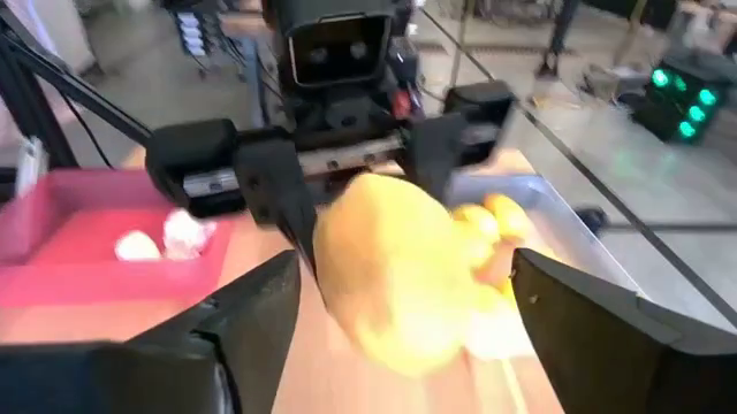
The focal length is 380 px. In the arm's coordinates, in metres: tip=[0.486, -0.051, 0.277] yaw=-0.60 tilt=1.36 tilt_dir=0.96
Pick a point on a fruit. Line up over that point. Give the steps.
Fruit: at (396, 282)
Going straight down, the gripper lands at: (401, 284)
Offset right in the picture ~ -0.001 m
Offset up in the picture ~ 0.000 m
Picture right, in the arm's axes = (cos(yaw), sin(yaw)) = (cos(-0.60), sin(-0.60)) = (0.825, -0.565)
Picture up, in the arm's axes = (-sin(yaw), cos(yaw)) = (0.565, 0.825)
Move = offset right * picture right + offset up * picture up = -0.001 * (0.825, -0.565) + 0.000 * (0.565, 0.825) = (-0.001, 0.001) m
Target = tip + move = (0.486, -0.051) + (-0.001, 0.001) = (0.485, -0.050) m
Length of the move = sqrt((-0.001)**2 + 0.001**2) = 0.001 m
Lined up to begin with (within 0.02 m)? 0.001 < 0.02, so yes
